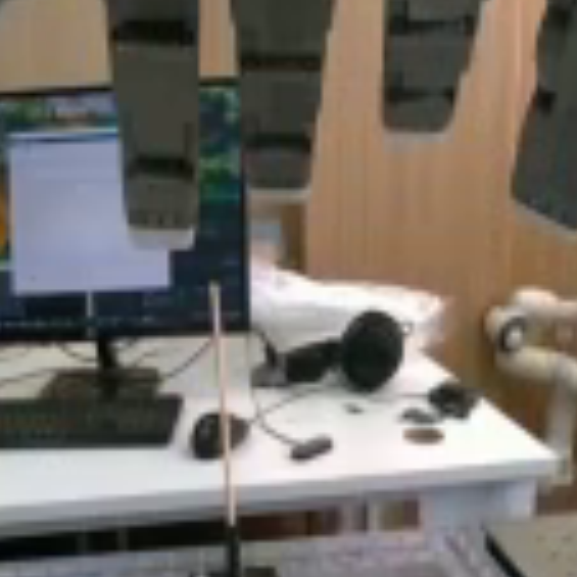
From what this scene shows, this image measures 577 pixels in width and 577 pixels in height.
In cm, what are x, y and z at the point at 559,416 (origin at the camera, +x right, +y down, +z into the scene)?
(107.6, 38.8, 282.3)

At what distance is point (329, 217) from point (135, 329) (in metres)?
1.626

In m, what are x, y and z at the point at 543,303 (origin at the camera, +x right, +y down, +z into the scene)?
(0.990, 0.051, 2.789)

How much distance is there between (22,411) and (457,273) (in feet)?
6.917

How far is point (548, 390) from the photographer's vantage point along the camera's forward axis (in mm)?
2960

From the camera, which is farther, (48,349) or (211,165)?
(48,349)

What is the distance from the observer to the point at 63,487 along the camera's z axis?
87.9cm

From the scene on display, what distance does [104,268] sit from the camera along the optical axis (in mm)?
1200

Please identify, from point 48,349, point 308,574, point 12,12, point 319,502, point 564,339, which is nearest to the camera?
point 308,574

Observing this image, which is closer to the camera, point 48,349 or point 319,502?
point 319,502

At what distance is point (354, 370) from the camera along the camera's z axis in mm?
1201

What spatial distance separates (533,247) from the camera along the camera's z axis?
9.715 feet

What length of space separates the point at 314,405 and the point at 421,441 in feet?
0.680

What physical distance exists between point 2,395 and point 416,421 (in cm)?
71.7

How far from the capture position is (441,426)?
105.5cm

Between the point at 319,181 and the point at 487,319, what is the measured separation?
0.793 metres

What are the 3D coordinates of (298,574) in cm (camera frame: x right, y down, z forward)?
(0.8, 17.0, 53.9)

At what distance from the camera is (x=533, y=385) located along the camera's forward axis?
2.967 m

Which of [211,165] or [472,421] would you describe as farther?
[211,165]

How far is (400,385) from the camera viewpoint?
1241mm

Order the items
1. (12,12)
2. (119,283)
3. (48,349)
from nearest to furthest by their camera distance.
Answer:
(119,283), (48,349), (12,12)

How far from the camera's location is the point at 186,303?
1199mm

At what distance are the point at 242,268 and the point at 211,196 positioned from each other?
10.5 centimetres
